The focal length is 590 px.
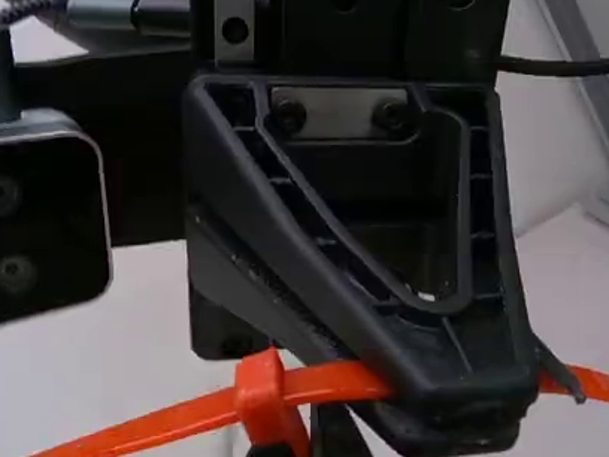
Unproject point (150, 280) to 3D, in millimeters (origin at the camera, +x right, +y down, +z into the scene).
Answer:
(-247, 82, 934)

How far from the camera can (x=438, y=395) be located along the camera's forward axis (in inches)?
2.70

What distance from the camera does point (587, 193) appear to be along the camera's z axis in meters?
0.94

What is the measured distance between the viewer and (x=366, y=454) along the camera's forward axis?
0.07m

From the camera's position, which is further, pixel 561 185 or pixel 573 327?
pixel 561 185

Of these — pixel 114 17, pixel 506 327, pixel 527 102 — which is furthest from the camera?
pixel 527 102

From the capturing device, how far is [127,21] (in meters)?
0.18

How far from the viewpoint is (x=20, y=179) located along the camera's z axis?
0.12m

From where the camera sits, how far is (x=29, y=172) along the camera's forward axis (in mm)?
123

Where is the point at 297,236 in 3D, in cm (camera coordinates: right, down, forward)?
(-0.1, 0.1, 8.8)

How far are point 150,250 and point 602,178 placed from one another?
73.0cm

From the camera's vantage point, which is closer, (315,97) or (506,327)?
(506,327)

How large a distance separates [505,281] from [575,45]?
2.928 feet

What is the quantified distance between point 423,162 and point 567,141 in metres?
0.91

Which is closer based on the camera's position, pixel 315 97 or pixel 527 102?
pixel 315 97

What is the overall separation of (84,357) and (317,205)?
2.539ft

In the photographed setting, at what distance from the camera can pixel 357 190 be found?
0.391 ft

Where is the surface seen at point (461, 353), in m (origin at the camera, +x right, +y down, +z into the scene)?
(0.020, 0.015, 0.073)

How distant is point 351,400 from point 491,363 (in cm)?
2.1

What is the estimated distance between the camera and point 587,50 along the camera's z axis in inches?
33.49

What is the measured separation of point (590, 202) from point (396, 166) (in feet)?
2.92

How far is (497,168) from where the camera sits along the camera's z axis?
10.4cm

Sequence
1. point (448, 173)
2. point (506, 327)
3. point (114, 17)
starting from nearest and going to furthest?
point (506, 327) → point (448, 173) → point (114, 17)
